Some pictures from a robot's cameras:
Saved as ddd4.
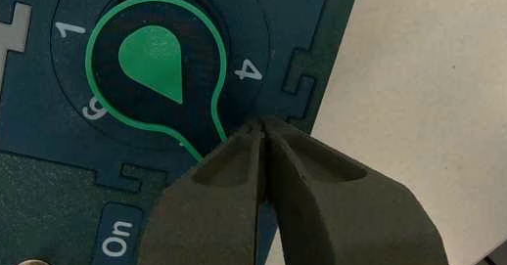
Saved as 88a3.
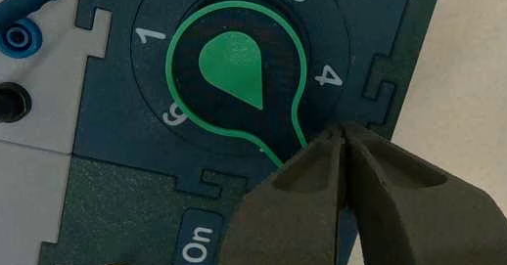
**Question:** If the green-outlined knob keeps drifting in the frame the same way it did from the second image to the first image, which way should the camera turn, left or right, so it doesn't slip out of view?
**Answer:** left

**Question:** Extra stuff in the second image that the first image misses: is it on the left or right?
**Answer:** left

